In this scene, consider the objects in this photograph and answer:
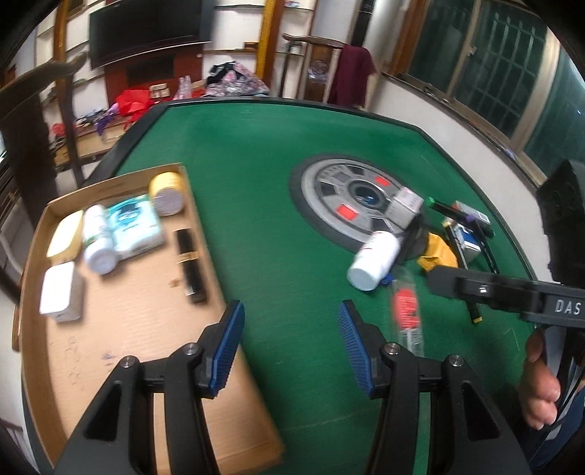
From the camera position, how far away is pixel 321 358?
170 mm

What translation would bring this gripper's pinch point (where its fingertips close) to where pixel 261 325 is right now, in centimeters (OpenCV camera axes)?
(-2.6, 3.2, 5.1)

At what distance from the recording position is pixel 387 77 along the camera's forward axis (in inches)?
58.89

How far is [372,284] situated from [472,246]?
0.188 metres

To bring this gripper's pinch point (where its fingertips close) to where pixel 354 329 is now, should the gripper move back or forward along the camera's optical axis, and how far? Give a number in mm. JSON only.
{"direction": "back", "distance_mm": 38}

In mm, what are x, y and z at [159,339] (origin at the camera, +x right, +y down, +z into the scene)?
(-106, 75, 146)

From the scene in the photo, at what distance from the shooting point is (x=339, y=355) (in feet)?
0.570

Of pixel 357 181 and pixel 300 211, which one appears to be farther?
pixel 357 181

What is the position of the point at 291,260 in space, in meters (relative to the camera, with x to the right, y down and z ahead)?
(-0.001, 0.015, 0.227)

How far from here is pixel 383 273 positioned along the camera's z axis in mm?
199

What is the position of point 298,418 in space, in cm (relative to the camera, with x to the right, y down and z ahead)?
(0.5, 13.3, 13.6)

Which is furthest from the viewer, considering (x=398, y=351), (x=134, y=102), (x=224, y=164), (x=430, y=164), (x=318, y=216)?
(x=134, y=102)

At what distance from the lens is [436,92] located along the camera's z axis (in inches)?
44.38

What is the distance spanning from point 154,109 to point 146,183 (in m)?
0.409

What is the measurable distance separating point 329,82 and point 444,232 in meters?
1.149

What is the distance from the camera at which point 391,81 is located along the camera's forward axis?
4.861 ft

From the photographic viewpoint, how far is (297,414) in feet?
0.454

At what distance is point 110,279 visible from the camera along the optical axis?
0.533 ft

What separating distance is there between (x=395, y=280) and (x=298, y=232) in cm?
11.8

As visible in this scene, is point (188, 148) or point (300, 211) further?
point (188, 148)

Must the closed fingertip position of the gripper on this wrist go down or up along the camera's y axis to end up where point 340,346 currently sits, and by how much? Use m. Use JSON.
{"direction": "down", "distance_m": 0.053}

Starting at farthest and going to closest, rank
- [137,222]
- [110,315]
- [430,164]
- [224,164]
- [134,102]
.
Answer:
[134,102] > [430,164] > [224,164] > [137,222] > [110,315]

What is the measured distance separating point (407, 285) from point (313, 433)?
0.171 metres

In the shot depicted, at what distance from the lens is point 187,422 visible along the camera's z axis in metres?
0.043

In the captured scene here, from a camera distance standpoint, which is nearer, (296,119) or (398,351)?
(398,351)

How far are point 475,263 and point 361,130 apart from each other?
1.335 ft

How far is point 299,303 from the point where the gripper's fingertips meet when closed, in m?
0.071
